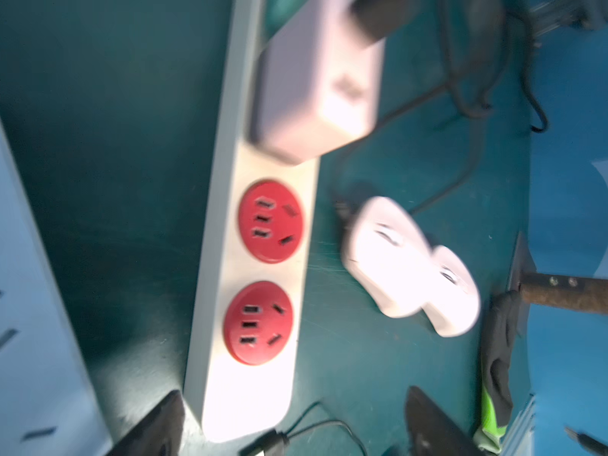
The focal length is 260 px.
Work out how far the spot at pixel (x=395, y=50) is from the camera's viewpoint. Tell me briefly.

Roughly 22.8 centimetres from the viewpoint.

What's the distance from my viewpoint to the spot at pixel (x=312, y=238)? Tell me briefly.

It's 17.1 centimetres away.

So how far away from us is the spot at pixel (x=257, y=48) in this picture? Tell me briefly.

11.1 centimetres, roughly.

Estimate the true distance between the spot at pixel (x=10, y=358) and the spot at pixel (x=312, y=238). Tell me briefly.

Around 14.0 centimetres.

What's the depth of the spot at pixel (x=591, y=430) in this frame? Tell me briefly.

50.0 centimetres or so.

What is the distance between the camera and the spot at pixel (x=308, y=84)? Tell me briefly.

The depth is 7.9 centimetres.

Would you say the spot at pixel (x=10, y=358) lies more than 3 centimetres from where the camera is?

yes

camera to the spot at pixel (x=124, y=426) distance pls
Tell me briefly.

That's 10.4 centimetres.

